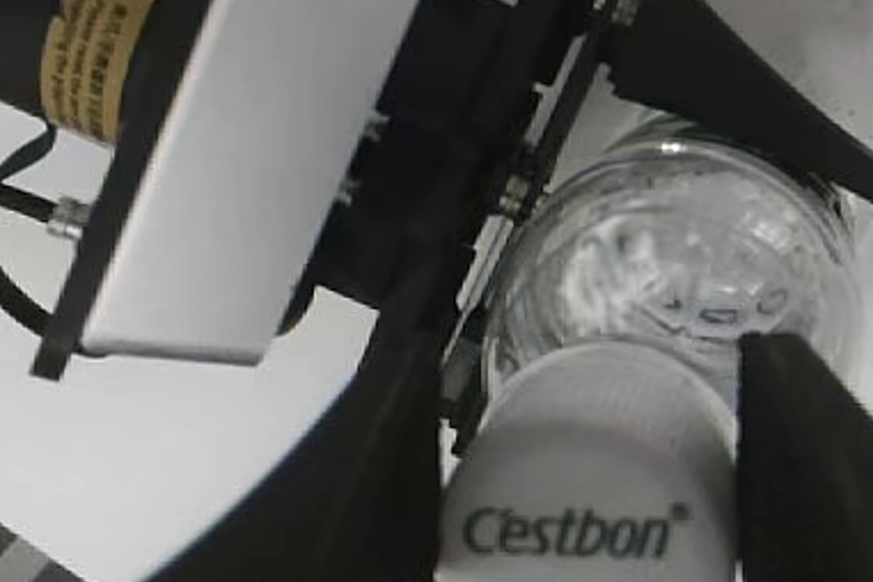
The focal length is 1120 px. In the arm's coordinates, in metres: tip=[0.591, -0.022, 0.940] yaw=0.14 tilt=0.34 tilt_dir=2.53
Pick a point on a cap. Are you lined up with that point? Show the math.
Cap: pixel (580, 560)
Spot straight below the gripper: (594, 420)
Offset right in the picture ≈ 0.002 m
Offset up in the picture ≈ -0.008 m
Picture right, in the arm's axes = (cos(yaw), sin(yaw)) = (cos(0.14), sin(0.14)) = (0.990, 0.140)
Picture up, in the arm's axes = (-sin(yaw), cos(yaw)) = (-0.140, 0.990)
Move = offset right × picture right + offset up × picture up = 0.002 × (0.990, 0.140) + (-0.008) × (-0.140, 0.990) = (0.003, -0.008) m
New position = tip + move = (0.591, -0.022) + (0.003, -0.008) = (0.594, -0.030) m
Distance to move = √(0.003² + (-0.008)²) = 0.009 m
Lined up (within 0.02 m)? 0.009 < 0.02, so yes
